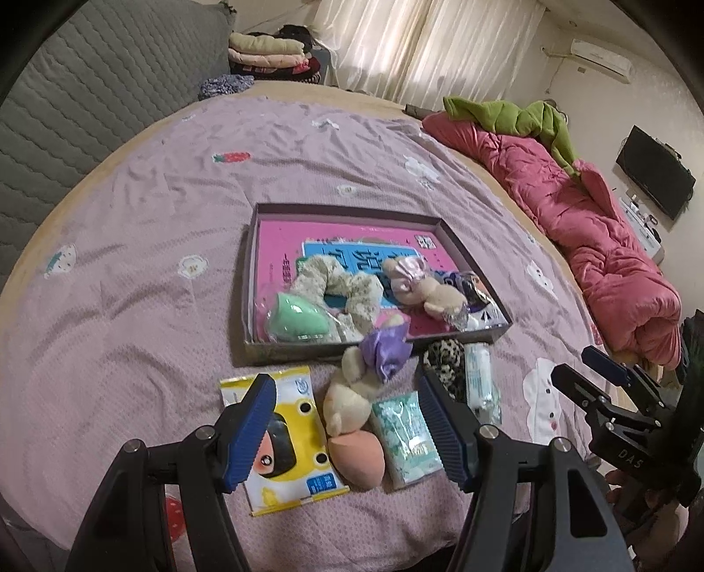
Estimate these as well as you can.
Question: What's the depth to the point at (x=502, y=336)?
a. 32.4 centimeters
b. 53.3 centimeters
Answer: a.

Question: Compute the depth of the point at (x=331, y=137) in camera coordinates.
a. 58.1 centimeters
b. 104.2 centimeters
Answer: a.

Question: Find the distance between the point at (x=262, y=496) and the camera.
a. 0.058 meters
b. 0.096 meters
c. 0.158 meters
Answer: c.

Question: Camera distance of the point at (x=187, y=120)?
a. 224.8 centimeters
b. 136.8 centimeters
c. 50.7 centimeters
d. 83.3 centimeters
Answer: c.

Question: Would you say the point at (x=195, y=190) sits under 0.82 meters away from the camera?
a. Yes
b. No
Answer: a.

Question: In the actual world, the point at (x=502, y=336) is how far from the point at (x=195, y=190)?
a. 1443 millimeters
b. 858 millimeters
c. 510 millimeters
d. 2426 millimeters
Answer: c.

